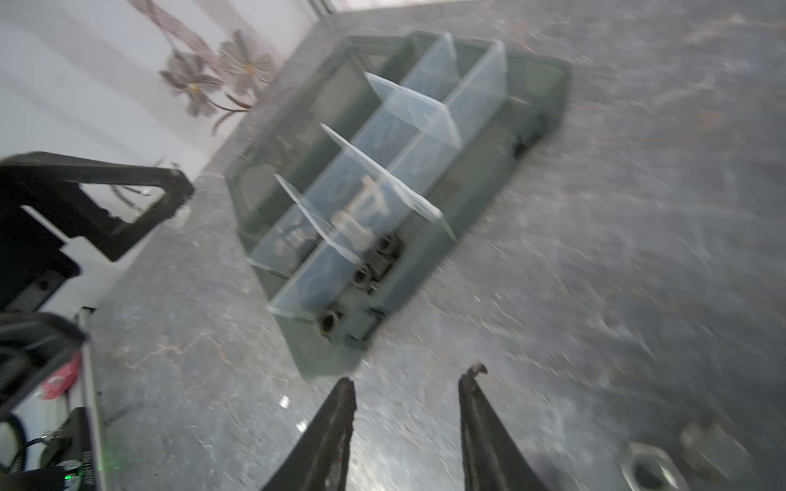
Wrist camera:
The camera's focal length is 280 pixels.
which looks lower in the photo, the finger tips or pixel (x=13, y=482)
pixel (x=13, y=482)
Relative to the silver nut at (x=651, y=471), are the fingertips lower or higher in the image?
higher
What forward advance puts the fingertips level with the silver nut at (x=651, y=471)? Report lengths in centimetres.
about 1.6 centimetres
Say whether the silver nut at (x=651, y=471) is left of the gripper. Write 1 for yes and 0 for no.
0
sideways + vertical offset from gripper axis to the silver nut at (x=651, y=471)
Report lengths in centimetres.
13.0 centimetres right; 7.8 centimetres down
